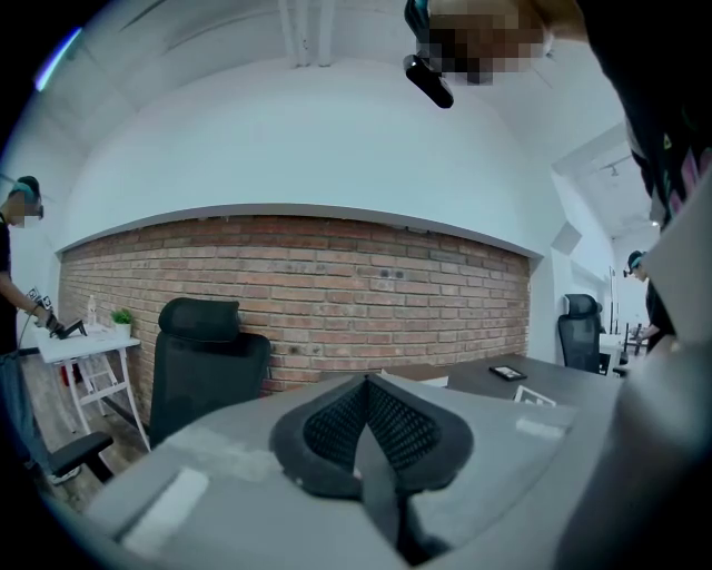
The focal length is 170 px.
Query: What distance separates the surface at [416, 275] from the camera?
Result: 77.2 centimeters
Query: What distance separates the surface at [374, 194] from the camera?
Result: 62.0 centimeters
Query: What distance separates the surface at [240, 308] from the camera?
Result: 65.2 centimeters
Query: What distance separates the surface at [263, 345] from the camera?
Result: 58.7 centimeters
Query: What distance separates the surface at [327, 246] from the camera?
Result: 72.5 centimeters
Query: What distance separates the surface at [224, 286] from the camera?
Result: 64.8 centimeters
